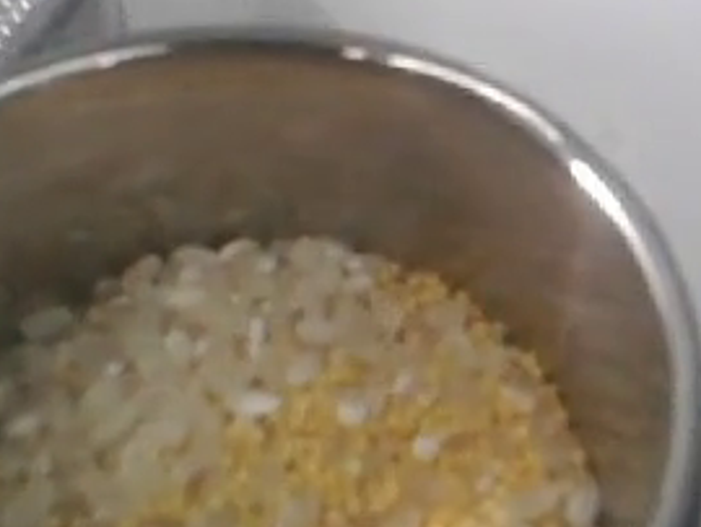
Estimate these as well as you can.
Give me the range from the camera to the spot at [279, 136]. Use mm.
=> 114
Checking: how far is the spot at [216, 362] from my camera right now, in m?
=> 0.112
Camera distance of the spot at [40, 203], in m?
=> 0.111
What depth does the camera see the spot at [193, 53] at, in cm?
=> 10.7
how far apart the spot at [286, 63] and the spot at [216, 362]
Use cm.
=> 2.6
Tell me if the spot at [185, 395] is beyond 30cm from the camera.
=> No
